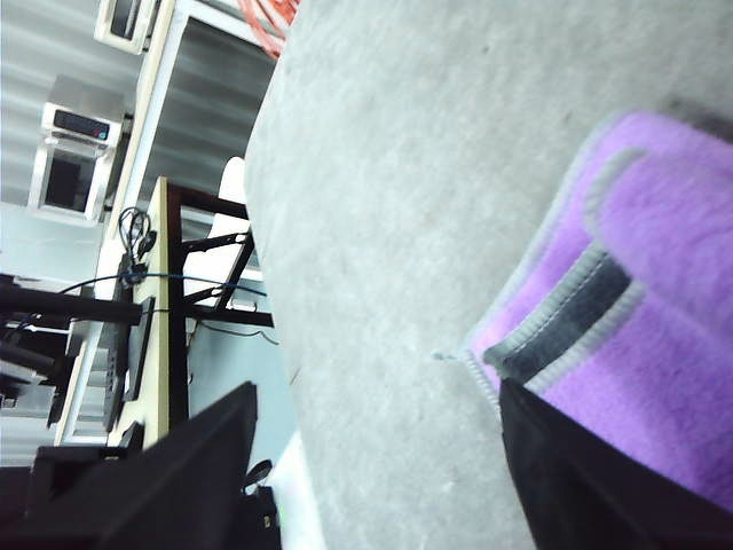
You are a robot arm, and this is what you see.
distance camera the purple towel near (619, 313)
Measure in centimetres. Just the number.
14.5
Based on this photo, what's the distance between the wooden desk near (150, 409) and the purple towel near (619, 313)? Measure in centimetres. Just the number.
76.1
